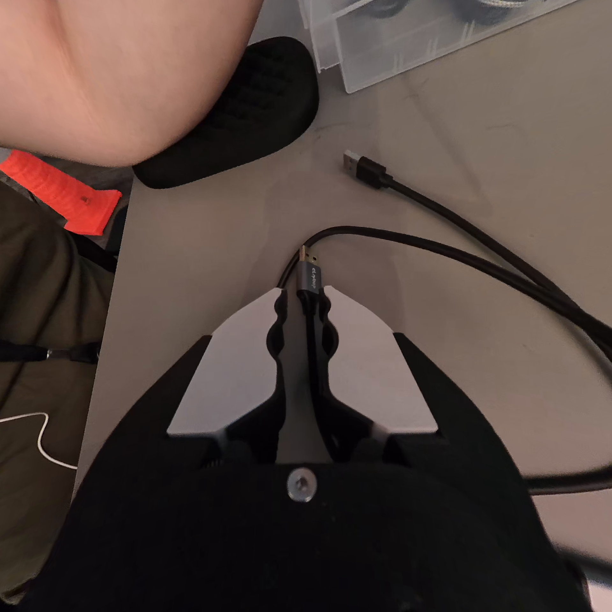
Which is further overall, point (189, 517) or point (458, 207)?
point (458, 207)

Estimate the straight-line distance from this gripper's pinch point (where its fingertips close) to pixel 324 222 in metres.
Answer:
0.061

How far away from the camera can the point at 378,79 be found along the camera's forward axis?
199 millimetres

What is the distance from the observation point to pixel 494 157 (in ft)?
0.507

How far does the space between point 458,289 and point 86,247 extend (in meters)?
0.474

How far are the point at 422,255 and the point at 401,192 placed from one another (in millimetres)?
43

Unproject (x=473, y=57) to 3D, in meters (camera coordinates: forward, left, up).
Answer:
(0.182, -0.119, 0.176)

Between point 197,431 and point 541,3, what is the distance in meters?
0.312

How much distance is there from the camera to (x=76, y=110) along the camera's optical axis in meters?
0.183

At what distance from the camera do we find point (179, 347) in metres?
0.178

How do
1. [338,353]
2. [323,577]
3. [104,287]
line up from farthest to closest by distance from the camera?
[104,287], [338,353], [323,577]

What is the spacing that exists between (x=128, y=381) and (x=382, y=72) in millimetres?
295

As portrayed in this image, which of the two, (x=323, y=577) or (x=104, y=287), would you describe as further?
(x=104, y=287)

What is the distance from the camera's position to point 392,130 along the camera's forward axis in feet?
0.600

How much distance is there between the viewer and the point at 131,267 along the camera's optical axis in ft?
0.716

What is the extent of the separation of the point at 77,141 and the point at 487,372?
1.038 feet

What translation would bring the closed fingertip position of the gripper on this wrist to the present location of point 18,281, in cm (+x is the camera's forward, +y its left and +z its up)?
(7.5, 24.6, 1.4)

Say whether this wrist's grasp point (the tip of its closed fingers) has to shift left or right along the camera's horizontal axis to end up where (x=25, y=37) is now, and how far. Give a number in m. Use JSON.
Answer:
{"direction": "left", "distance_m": 0.174}

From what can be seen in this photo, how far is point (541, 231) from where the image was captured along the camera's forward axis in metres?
0.134

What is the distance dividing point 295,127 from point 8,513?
1.240 ft

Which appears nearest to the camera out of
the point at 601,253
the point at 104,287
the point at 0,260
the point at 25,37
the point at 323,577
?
the point at 323,577

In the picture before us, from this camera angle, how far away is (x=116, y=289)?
215mm

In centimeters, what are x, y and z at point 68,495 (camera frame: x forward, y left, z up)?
(22.6, 20.9, -16.7)

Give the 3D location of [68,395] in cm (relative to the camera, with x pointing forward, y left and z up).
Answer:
(22.3, 20.7, -7.8)

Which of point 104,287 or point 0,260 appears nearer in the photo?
point 0,260

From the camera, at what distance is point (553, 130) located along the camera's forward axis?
0.489 ft

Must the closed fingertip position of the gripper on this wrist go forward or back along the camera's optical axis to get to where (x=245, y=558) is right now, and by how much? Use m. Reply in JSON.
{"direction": "back", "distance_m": 0.104}
